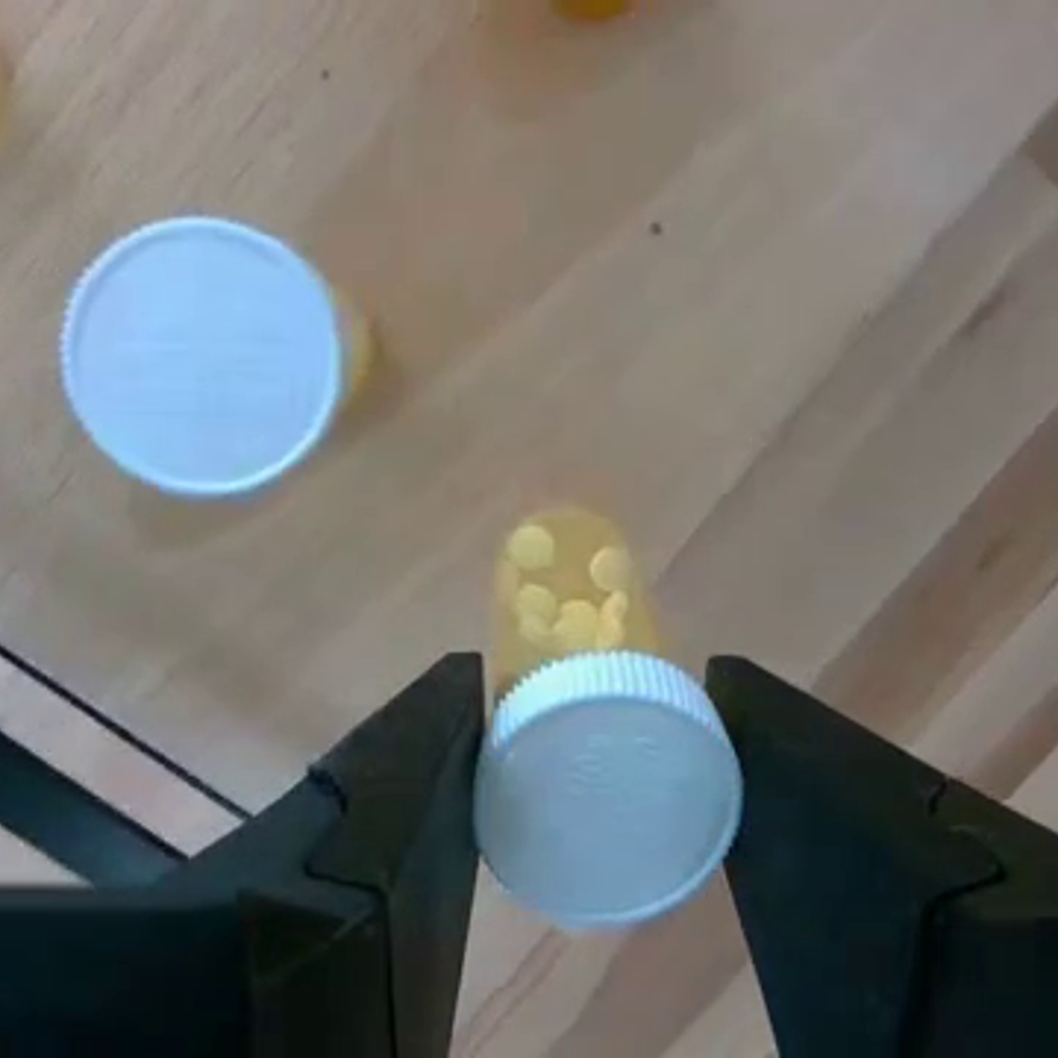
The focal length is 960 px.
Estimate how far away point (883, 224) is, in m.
0.149
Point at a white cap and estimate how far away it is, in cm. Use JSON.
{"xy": [601, 771], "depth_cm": 8.7}
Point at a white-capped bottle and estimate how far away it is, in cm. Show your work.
Pixel: (204, 351)
Edges: (102, 253), (305, 457)
Span in the image = √((305 - 102)² + (457 - 253)²) = 288 px
Real span ≈ 2.6 cm
Depth = focal length × real span / span in the image = 960 × 2.6 / 288 = 8.7 cm
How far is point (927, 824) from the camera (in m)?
0.068
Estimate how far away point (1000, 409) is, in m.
0.309
